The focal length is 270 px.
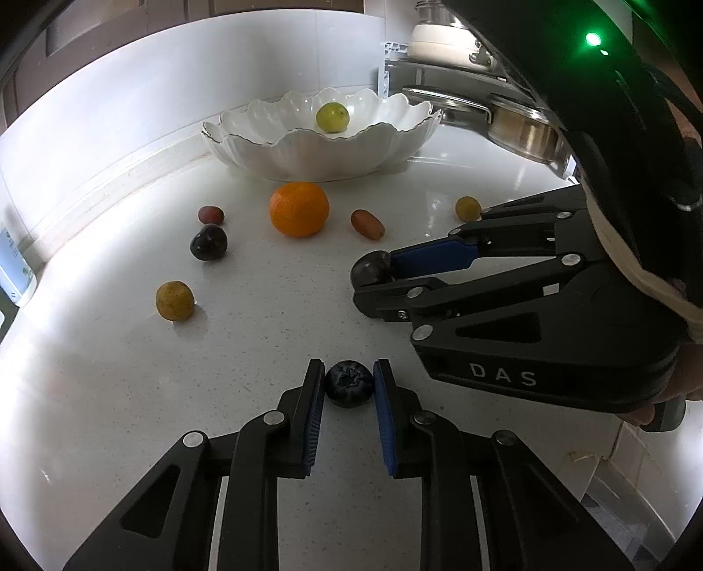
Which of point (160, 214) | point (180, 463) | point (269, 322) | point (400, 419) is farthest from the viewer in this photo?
point (160, 214)

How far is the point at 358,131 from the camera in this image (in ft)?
1.127

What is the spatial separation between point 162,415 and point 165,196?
0.285 m

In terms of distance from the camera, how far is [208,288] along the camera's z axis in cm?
16.7

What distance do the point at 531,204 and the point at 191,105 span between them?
1.501 feet

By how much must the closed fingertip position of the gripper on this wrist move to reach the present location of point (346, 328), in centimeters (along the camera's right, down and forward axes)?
(-0.1, -1.8, 1.6)

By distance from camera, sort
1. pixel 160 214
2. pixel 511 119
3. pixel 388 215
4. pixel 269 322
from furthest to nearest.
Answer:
pixel 511 119 > pixel 160 214 > pixel 388 215 > pixel 269 322

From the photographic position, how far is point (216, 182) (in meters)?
0.277

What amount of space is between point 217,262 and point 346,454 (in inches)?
6.22

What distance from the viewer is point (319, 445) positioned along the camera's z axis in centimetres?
10.7

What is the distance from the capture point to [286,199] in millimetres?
175

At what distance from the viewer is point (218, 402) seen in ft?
0.387

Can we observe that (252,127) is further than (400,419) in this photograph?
Yes

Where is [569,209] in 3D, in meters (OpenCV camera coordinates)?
(0.097, -0.039, 0.084)

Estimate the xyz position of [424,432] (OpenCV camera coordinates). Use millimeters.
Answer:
(22, 39, 69)

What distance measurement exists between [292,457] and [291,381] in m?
0.065

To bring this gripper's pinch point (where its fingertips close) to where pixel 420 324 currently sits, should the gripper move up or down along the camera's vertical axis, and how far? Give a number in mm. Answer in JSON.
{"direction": "up", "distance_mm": 25}

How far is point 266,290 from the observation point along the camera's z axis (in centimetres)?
16.5

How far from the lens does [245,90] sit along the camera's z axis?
0.329m

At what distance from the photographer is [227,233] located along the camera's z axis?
0.207 meters

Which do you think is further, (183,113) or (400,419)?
(183,113)

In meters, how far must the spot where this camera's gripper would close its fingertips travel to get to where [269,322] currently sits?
0.053

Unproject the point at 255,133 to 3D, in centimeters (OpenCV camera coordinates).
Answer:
(-13.1, -23.2, 31.2)

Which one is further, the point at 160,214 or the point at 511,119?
the point at 511,119

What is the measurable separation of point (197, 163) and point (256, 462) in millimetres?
432

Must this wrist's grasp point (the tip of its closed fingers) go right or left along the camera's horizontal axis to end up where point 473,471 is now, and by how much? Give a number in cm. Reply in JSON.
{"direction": "right", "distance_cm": 3.6}

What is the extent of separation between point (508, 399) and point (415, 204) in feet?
0.582
